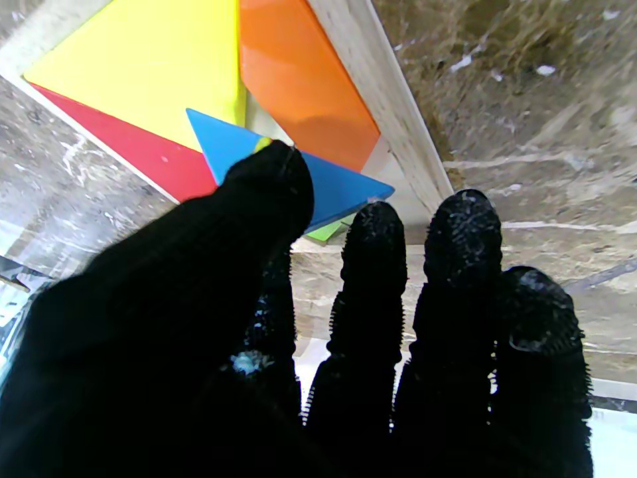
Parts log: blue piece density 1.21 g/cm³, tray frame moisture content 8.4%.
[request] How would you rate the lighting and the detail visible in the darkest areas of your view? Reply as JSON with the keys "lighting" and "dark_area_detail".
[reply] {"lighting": "bright", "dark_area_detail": "low"}
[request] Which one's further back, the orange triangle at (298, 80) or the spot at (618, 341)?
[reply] The spot at (618, 341)
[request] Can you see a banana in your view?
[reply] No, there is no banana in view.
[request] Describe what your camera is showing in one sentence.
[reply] A black hand-like gripper is at a blue triangular piece above a wooden-edged tray holding yellow, red and orange flat pieces, on a brown marbled surface.
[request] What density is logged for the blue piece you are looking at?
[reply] The blue piece's logged density is 1.21 g/cm³.
